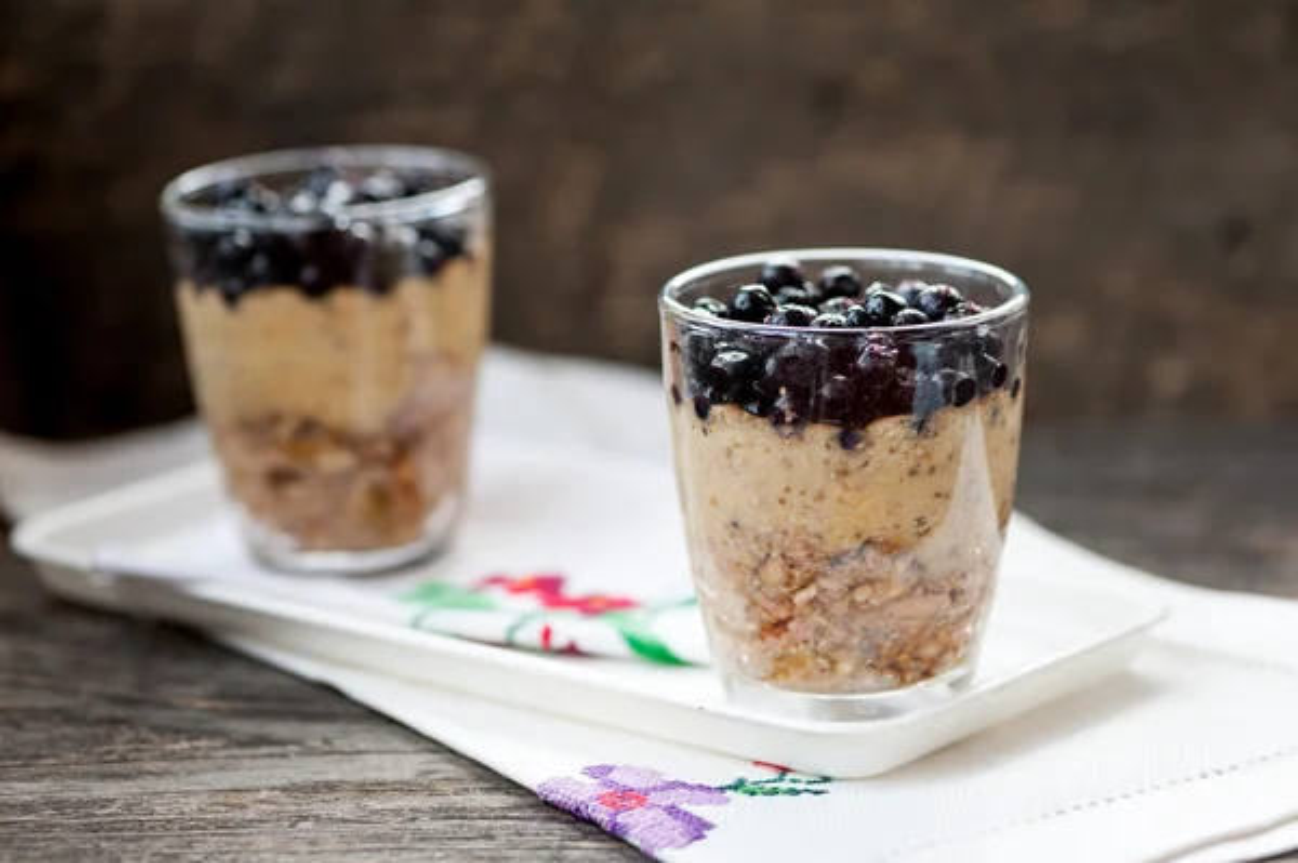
The depth of the glass rim at pixel (849, 256) is 669 mm.
In the real scene, the white rectangular tray at pixel (593, 691) and the glass base at pixel (846, 701) are separated by 58 mm, point to point.
As the crow flies, the glass rim at pixel (849, 256) to the blueberry topping at pixel (319, 236) is 140 mm.
The depth of the blueberry topping at pixel (319, 236) is 717 mm.
The distance between the camera and the white rectangular tray at pixel (593, 691) comes out to 637 mm.
The camera is separated from the glass base at pixel (846, 701) by 622 mm.
